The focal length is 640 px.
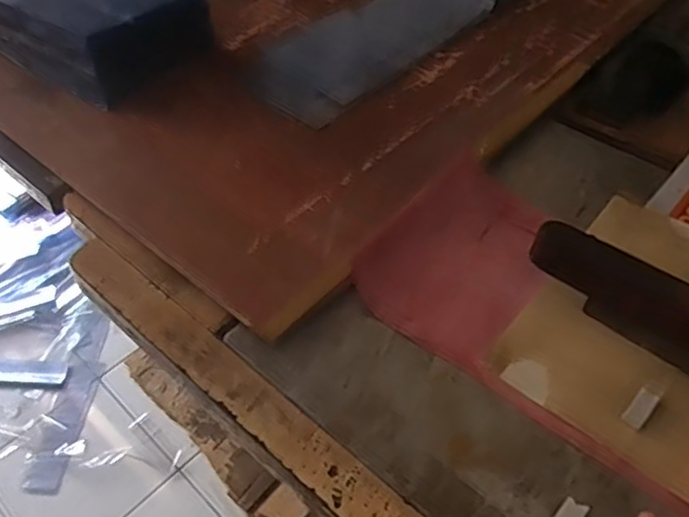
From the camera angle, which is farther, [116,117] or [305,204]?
[116,117]

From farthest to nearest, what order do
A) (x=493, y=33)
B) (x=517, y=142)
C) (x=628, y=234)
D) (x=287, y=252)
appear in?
(x=493, y=33), (x=517, y=142), (x=628, y=234), (x=287, y=252)

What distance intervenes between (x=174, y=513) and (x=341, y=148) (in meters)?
0.971

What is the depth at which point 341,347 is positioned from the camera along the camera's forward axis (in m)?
0.452

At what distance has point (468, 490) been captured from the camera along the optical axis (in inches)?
15.56

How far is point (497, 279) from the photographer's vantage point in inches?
19.72

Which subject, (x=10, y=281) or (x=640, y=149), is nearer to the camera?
(x=640, y=149)

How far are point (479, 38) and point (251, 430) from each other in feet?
1.694

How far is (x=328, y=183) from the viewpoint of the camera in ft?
1.807

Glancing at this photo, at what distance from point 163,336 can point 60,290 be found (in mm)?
1281

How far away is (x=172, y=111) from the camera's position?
0.621 meters

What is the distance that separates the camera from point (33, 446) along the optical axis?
53.28 inches

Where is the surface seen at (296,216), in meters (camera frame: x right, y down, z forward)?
(-0.039, -0.034, 0.522)

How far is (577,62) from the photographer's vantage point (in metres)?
0.694

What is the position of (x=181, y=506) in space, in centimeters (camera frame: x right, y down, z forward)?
(-32.7, 49.4, 127.4)

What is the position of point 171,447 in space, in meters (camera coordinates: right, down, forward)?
(-0.368, 0.400, 1.348)

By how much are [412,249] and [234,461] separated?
3.163 ft

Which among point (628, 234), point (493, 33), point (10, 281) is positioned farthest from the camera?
point (10, 281)

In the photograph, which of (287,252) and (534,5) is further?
(534,5)

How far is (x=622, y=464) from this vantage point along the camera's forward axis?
0.410 meters

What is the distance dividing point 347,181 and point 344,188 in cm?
1.1

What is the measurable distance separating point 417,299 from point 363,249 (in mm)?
58

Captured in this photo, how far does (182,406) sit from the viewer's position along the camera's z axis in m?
1.410
